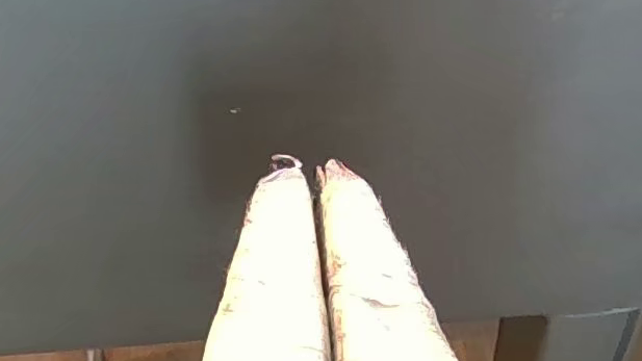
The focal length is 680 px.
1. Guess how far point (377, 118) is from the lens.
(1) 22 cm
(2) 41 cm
1
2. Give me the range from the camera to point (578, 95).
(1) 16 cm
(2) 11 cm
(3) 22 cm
3
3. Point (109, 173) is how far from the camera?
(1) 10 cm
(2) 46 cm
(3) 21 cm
3
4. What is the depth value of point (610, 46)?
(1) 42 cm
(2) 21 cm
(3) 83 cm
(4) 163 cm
2
